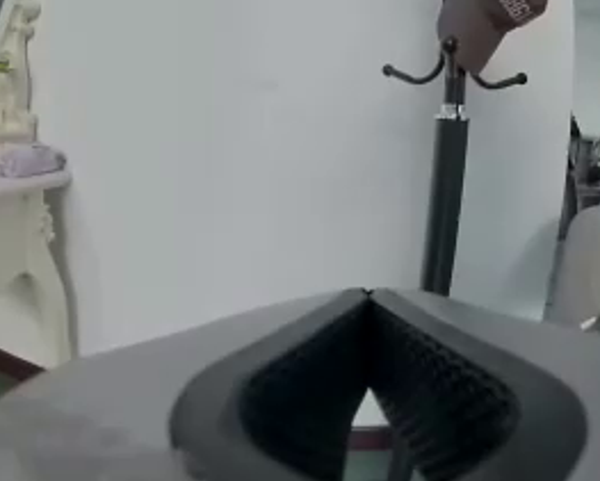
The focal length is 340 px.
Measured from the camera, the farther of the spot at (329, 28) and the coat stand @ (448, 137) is the spot at (329, 28).
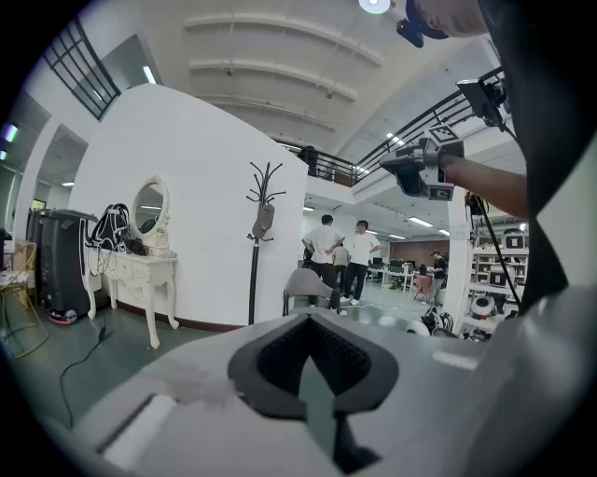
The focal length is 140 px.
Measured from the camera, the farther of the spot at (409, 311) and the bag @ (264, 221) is the spot at (409, 311).
